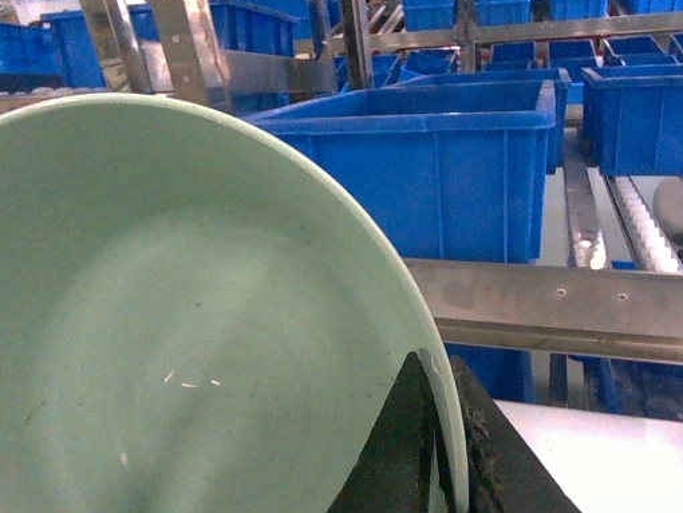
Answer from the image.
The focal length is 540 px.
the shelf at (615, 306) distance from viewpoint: 517 mm
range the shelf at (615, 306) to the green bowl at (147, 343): 503 mm
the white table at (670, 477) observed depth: 525 mm
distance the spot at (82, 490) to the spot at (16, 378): 30 mm
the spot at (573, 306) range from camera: 525 mm
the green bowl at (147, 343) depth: 130 mm
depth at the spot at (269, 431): 124 mm
